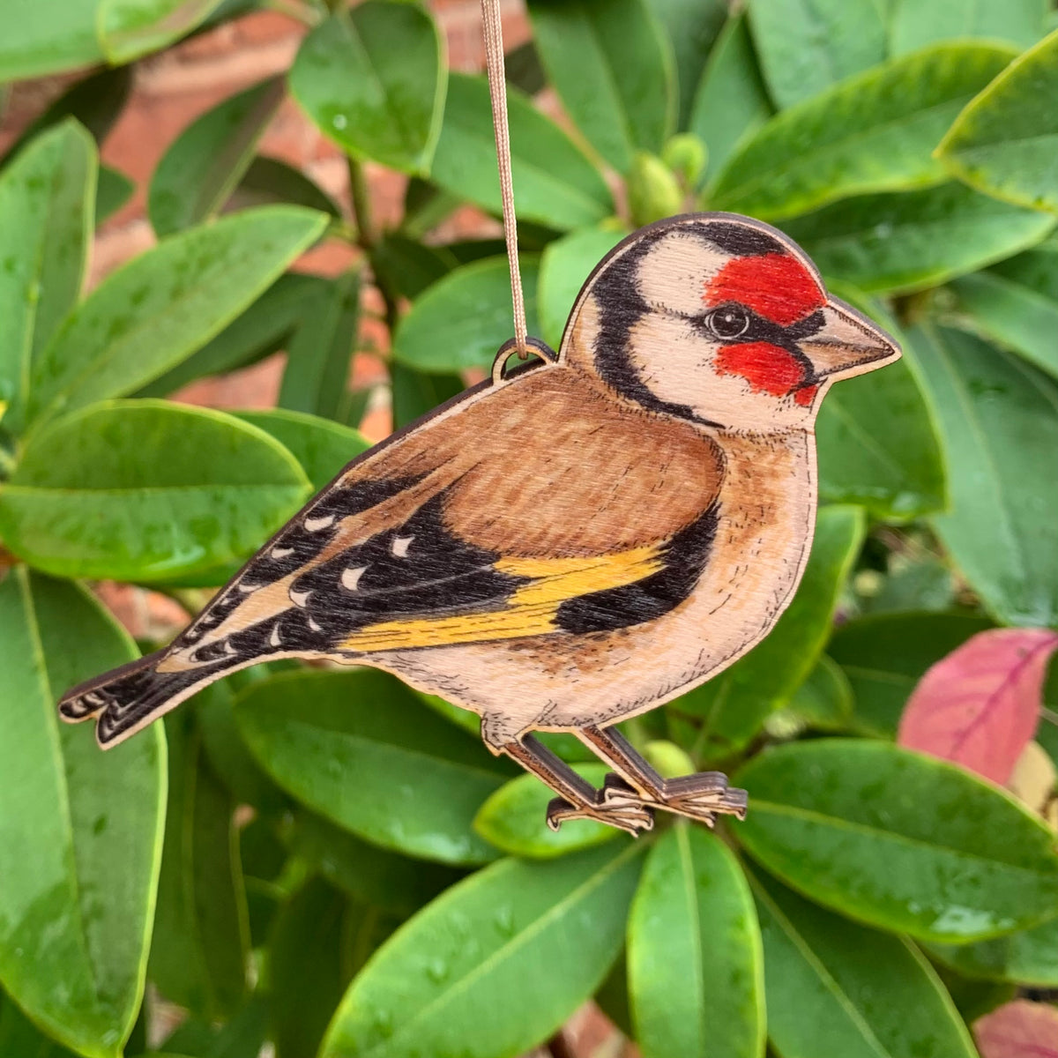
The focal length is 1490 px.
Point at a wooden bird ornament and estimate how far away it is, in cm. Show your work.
Position in the image: (567, 524)
Opposite edges: (104, 746), (872, 327)
Span in the image = √((872 − 104)² + (746 − 327)²) = 875 px
Actual span ≈ 9.7 cm
Distance from the camera = focal length × actual span ÷ span in the image = 1490 × 9.7 ÷ 875 = 16.5 cm
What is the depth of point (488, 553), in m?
0.164
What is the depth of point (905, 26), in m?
0.239
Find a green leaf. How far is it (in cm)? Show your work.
Position in the image: (859, 134)
Opposite edges: (718, 206), (1014, 54)
Span in the image = √((1014 − 718)² + (206 − 54)²) = 333 px
Actual span ≈ 4.8 cm
Distance from the camera = focal length × actual span ÷ span in the image = 1490 × 4.8 ÷ 333 = 21.5 cm
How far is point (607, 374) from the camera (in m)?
0.160
